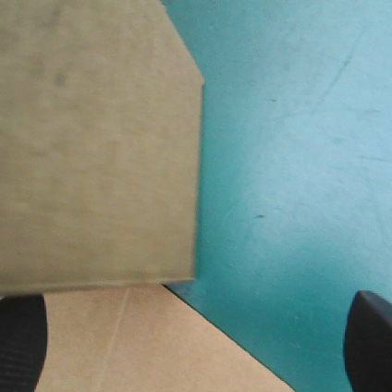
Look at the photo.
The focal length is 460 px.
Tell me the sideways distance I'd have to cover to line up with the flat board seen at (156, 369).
Approximately 1.8 centimeters left.
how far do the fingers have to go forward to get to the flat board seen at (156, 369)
Estimated 7.0 centimeters.
